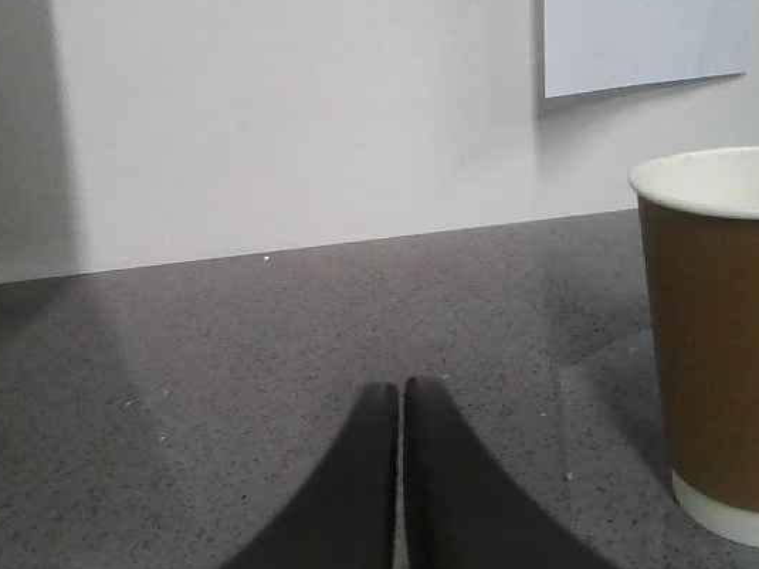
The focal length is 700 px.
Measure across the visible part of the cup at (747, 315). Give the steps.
Physical span ≈ 14.6 cm
Endpoints: (747, 148), (747, 544)
Span in pixels = 544 - 148 = 396 px
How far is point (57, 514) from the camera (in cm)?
30.3
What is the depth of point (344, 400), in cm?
37.6
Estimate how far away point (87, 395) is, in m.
0.409
